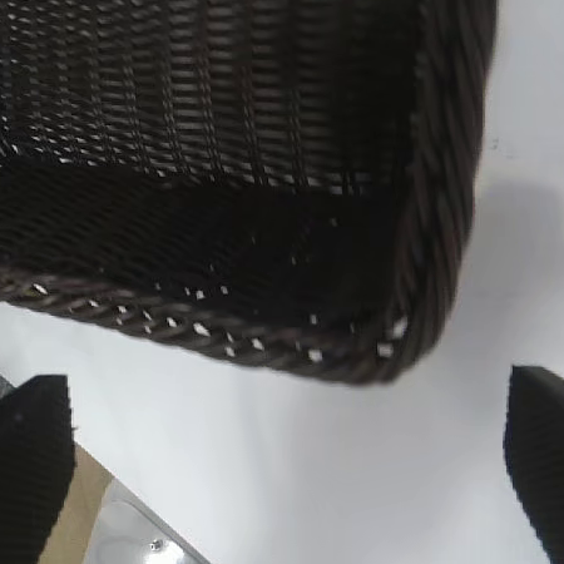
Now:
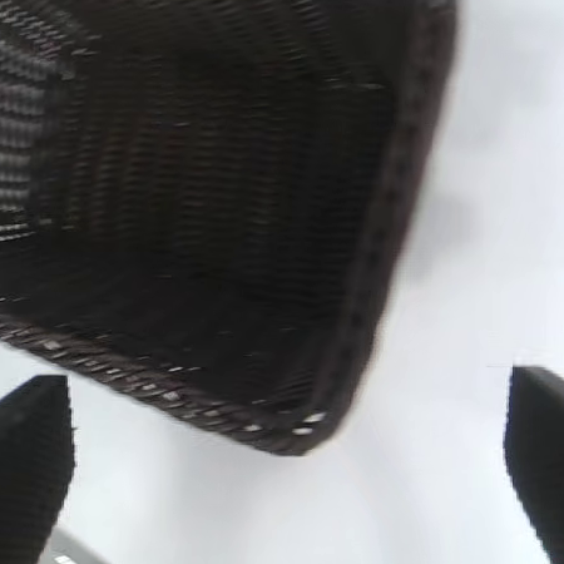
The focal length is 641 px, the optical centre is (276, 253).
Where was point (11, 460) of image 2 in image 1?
on the gripper
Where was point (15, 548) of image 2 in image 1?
on the gripper
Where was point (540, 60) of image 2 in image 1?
out of view
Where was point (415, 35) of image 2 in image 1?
out of view
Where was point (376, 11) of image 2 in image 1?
out of view
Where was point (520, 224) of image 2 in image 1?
out of view
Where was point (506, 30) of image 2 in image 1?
out of view
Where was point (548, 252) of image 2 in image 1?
out of view
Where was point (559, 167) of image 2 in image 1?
out of view
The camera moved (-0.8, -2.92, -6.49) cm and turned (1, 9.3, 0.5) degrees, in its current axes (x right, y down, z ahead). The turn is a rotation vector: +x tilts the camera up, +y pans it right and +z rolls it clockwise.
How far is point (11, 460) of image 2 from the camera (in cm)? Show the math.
Match in image 1: it moves with the camera, so can't triangulate
Depth by eye ≈ 9.7 cm
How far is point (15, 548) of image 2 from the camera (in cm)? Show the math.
Match in image 1: it moves with the camera, so can't triangulate
Depth by eye ≈ 9.9 cm
